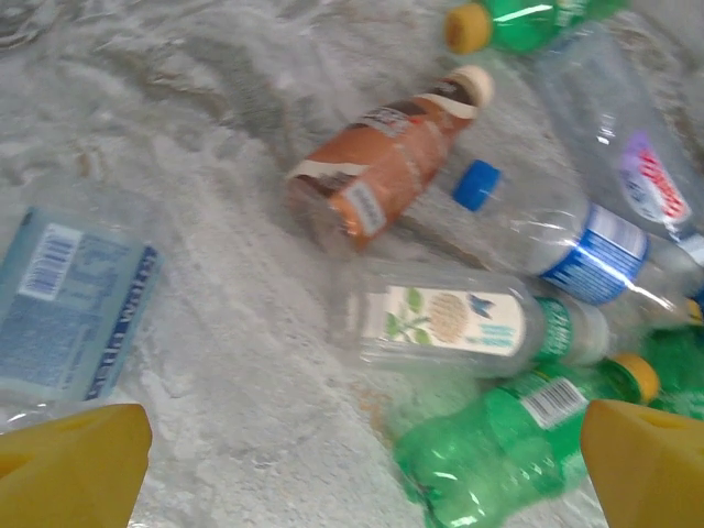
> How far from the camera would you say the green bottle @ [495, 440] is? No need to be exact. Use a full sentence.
Along the camera's viewing axis, the green bottle @ [495, 440] is 214 millimeters out.
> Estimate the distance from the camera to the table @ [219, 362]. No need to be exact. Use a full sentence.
The distance from the camera to the table @ [219, 362] is 246 millimeters.
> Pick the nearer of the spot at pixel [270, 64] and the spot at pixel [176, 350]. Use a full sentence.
Of the spot at pixel [270, 64] and the spot at pixel [176, 350], the lower depth value goes to the spot at pixel [176, 350].
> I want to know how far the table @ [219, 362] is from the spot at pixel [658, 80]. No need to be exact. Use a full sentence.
The actual distance between the table @ [219, 362] and the spot at pixel [658, 80] is close to 414 millimeters.
